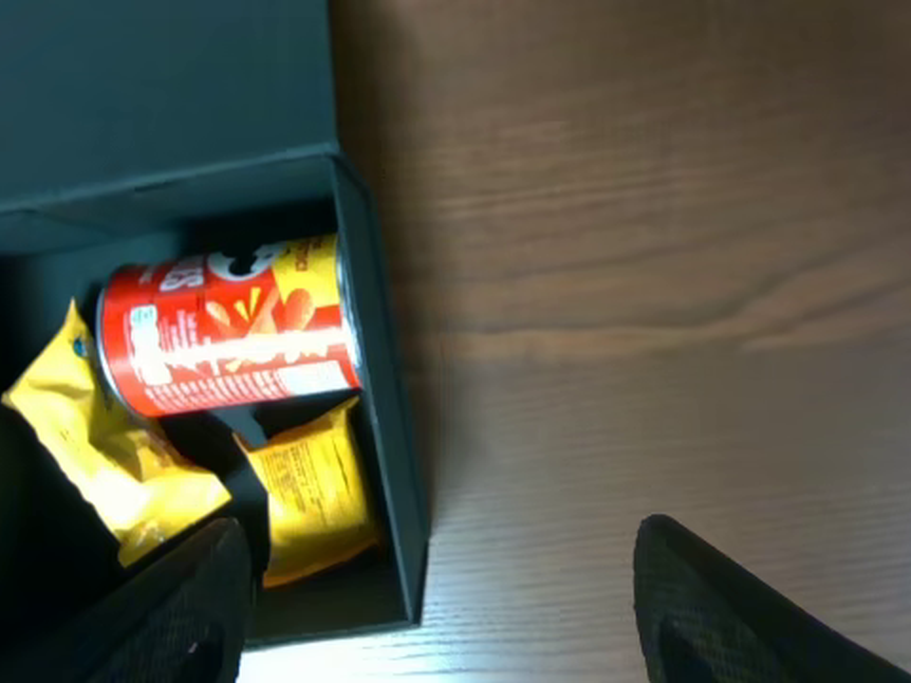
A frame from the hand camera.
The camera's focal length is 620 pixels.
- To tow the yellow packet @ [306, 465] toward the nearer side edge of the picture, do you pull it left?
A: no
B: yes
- B
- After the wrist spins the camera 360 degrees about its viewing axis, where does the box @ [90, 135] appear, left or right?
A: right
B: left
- B
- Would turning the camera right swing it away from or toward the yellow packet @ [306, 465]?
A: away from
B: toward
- A
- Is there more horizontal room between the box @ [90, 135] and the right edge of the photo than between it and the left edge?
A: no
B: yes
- B
